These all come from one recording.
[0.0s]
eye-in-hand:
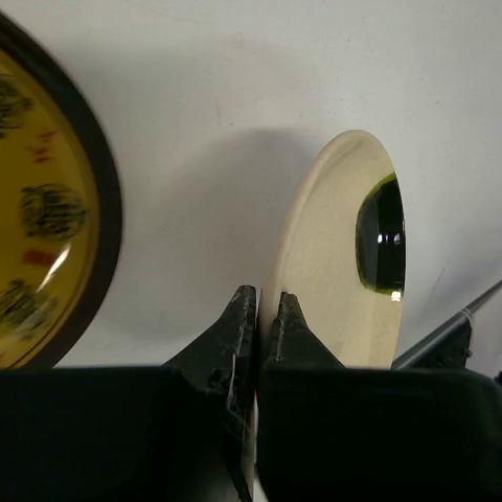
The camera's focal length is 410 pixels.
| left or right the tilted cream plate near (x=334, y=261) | right |
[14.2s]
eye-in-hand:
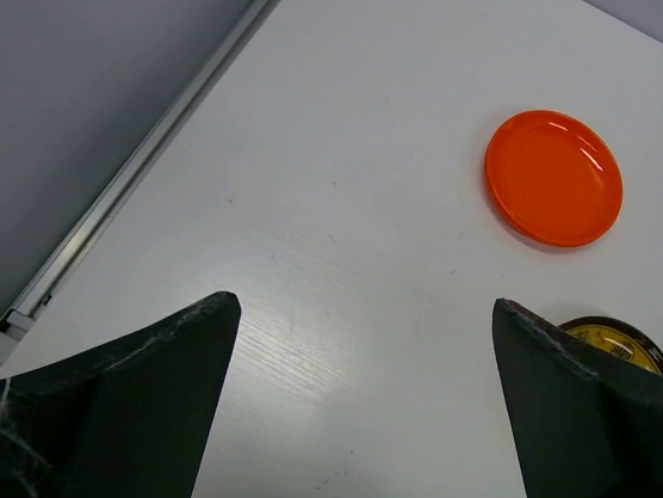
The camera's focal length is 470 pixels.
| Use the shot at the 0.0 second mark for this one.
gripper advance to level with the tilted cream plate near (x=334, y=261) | 42 millimetres |
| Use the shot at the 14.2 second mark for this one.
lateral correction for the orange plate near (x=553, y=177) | right: 183 millimetres |
